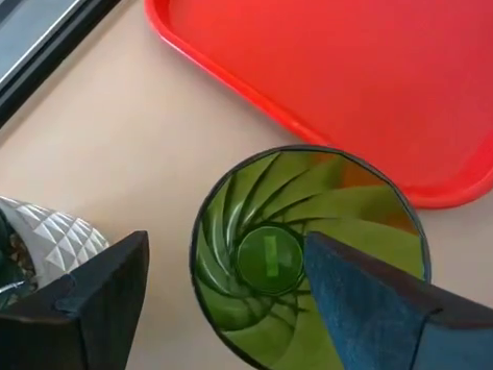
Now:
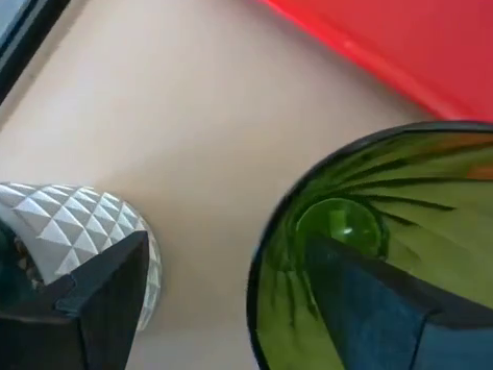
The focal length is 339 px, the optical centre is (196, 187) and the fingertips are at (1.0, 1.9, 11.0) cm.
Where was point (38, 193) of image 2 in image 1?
[29, 205]
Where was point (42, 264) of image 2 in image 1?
[34, 253]
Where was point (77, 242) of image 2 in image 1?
[60, 243]
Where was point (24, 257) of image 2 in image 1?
[16, 252]
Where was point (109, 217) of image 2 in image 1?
[83, 233]
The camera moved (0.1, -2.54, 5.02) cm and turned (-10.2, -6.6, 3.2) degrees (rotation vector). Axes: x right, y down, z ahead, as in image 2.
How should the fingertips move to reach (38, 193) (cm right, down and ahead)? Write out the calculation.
In image 1: (29, 205)
Lens distortion: small
Corrected for the turn = (29, 205) rotated by (10.2, 6.6, -3.2) degrees = (74, 153)
Shift in y = 153 - 193 = -40 px
Pixels from centre = 153 - 187 = -34 px
Depth = (focal length * move down - pixels from centre * move ahead) / shift = (339 * (-2.54) - (-34) * 5.02) / (-40) = (-861.06 - (-170.68)) / (-40) = -690.38 / (-40) = 17.3 cm
Right of the camera = (x - centre x) * depth / focal length = (38 - 196) * 17.3 / 339 = -8.1 cm
Down from the camera = (y - centre y) * depth / focal length = (193 - 187) * 17.3 / 339 = 0.3 cm
Offset = (right, down, depth) - fingertips = (-8.1, 0.3, 17.3) - (1.0, 1.9, 11.0) = (-9.1, -1.6, 6.3) cm
Between the fingers? no
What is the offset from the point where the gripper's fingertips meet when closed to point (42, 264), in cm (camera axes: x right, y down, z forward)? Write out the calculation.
In image 1: (34, 253)
Lens distortion: small
Corrected for the turn = (34, 253) rotated by (10.2, 6.6, -3.2) degrees = (84, 198)
Shift in y = 198 - 264 = -66 px
Pixels from centre = 198 - 187 = 11 px
Depth = (focal length * move down - pixels from centre * move ahead) / shift = (339 * (-2.54) - 11 * 5.02) / (-66) = (-861.06 - 55.22) / (-66) = -916.28 / (-66) = 13.9 cm
Right of the camera = (x - centre x) * depth / focal length = (42 - 196) * 13.9 / 339 = -6.3 cm
Down from the camera = (y - centre y) * depth / focal length = (264 - 187) * 13.9 / 339 = 3.2 cm
Offset = (right, down, depth) - fingertips = (-6.3, 3.2, 13.9) - (1.0, 1.9, 11.0) = (-7.3, 1.3, 2.9) cm
Between the fingers? no
